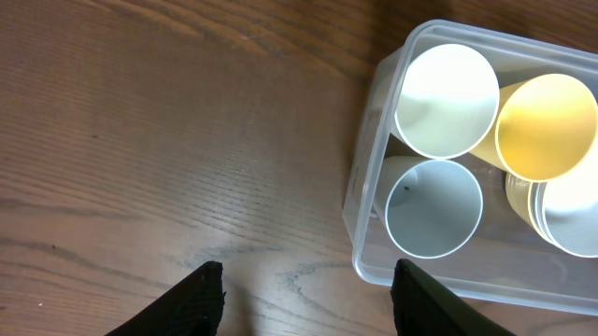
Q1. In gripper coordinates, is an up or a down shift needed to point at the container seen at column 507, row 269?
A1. down

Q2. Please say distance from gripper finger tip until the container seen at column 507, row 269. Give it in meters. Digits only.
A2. 0.354

